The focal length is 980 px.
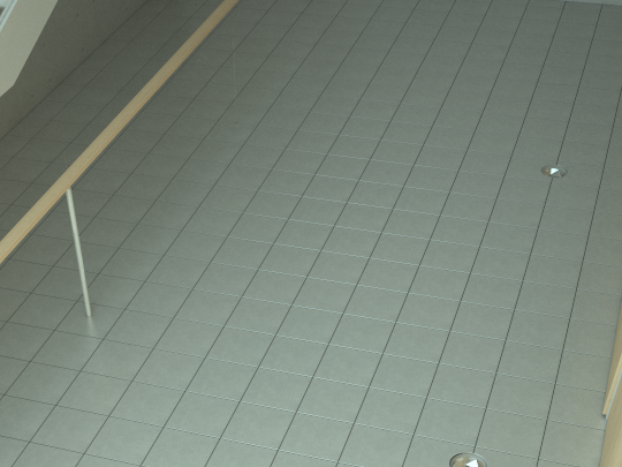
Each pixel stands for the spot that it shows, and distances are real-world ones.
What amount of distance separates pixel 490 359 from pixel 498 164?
7.66 ft

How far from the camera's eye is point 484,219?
7.13m

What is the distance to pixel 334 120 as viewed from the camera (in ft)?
27.7

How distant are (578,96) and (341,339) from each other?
3.74 metres

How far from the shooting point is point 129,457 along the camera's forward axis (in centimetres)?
502

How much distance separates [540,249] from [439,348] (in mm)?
1290

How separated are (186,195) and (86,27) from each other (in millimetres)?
2714

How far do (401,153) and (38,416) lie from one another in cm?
370

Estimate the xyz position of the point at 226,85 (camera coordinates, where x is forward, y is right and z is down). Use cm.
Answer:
(900, -71, -113)

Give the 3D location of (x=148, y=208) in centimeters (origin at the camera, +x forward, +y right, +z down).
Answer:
(727, -113, -18)

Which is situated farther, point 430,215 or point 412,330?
point 430,215

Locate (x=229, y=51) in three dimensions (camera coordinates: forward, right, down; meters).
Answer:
(9.62, -0.73, -1.48)

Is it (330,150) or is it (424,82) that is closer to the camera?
(330,150)

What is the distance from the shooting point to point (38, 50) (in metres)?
8.69

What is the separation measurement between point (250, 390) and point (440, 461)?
3.79 feet

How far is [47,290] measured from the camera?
638cm

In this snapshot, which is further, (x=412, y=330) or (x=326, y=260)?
(x=326, y=260)

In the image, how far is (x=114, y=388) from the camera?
552 cm

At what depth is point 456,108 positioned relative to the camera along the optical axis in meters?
8.59

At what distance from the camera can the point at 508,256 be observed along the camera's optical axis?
6.73m

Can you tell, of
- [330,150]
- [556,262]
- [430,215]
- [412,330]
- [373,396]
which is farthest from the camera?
[330,150]

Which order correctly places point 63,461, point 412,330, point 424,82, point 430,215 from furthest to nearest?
point 424,82
point 430,215
point 412,330
point 63,461

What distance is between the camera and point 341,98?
878 cm
